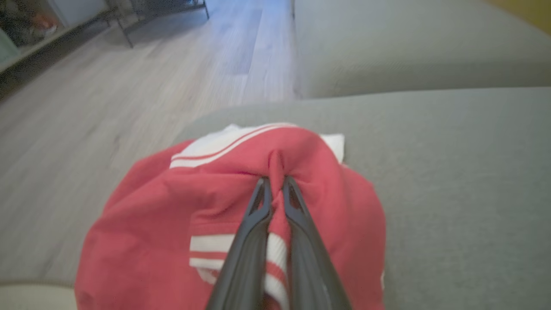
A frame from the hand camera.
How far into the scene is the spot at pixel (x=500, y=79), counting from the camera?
About 39.8 cm
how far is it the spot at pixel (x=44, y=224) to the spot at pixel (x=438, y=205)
About 100.5 cm
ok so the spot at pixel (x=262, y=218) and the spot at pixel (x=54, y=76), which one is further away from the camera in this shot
The spot at pixel (x=54, y=76)
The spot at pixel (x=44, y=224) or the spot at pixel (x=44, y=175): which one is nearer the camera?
The spot at pixel (x=44, y=224)
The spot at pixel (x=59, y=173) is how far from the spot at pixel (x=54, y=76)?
About 109.8 cm
